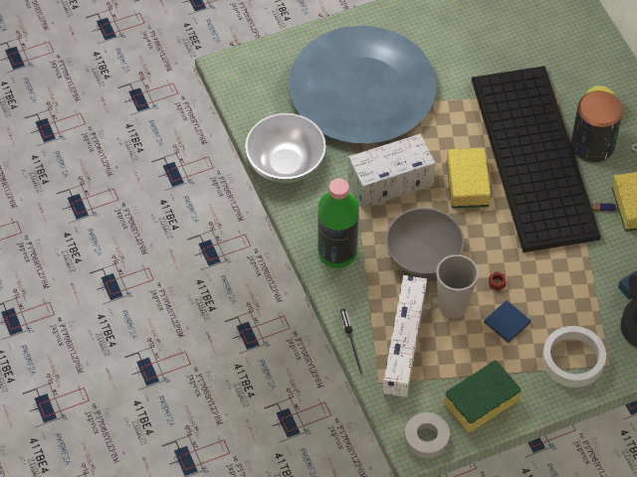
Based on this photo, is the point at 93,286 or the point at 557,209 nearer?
the point at 557,209

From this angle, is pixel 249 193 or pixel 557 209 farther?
pixel 249 193

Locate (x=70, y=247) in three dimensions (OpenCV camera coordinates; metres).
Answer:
(-0.513, 0.020, 3.992)

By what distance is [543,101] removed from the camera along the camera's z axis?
328.8 centimetres

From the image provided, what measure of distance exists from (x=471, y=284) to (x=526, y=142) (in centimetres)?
36.1

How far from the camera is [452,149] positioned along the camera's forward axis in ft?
10.53

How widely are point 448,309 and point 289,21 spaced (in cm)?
142.8

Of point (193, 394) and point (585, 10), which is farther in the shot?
point (193, 394)

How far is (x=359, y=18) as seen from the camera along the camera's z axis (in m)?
3.41

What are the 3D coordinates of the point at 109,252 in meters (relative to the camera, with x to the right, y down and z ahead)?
(-0.430, 0.030, 3.986)

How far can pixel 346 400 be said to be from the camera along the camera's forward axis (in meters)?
3.80

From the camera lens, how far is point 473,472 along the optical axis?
3720 mm

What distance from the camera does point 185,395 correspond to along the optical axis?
3808mm

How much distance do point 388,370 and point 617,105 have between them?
602 mm

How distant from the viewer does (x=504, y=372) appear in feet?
9.79

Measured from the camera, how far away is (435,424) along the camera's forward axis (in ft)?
9.69

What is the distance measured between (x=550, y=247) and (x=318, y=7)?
136.3 cm
